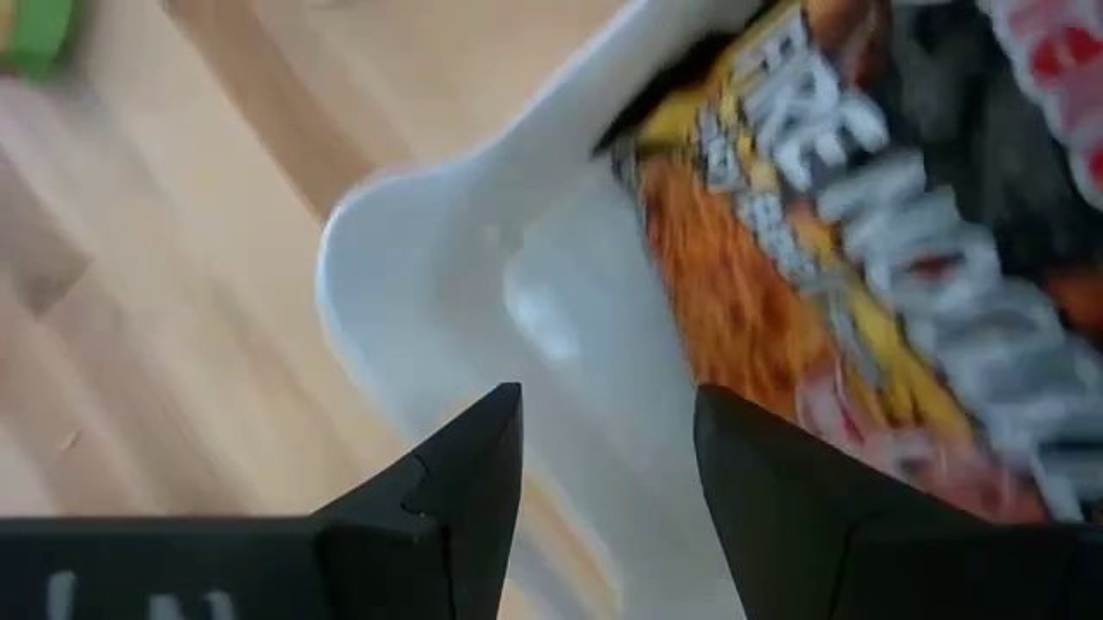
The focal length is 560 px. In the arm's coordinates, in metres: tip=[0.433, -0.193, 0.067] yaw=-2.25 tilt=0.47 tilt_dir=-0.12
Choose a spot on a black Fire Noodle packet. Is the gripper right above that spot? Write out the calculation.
Black Fire Noodle packet: pixel (828, 226)
Spot straight below the gripper: (651, 381)
Error right in the picture ≈ 0.040 m
Error up in the picture ≈ 0.036 m
Picture right, in the arm's axes = (cos(yaw), sin(yaw)) = (cos(-2.25), sin(-2.25)) = (-0.628, -0.778)
Picture up, in the arm's axes = (-sin(yaw), cos(yaw)) = (0.778, -0.628)
Move = error right * picture right + error up * picture up = 0.040 * (-0.628, -0.778) + 0.036 * (0.778, -0.628) = (0.003, -0.054) m
Goal = tip + move = (0.433, -0.193) + (0.003, -0.054) = (0.436, -0.247) m
Length of the move = sqrt(0.003^2 + (-0.054)^2) = 0.054 m
Lined up (within 0.02 m)? 0.054 >= 0.02, so no
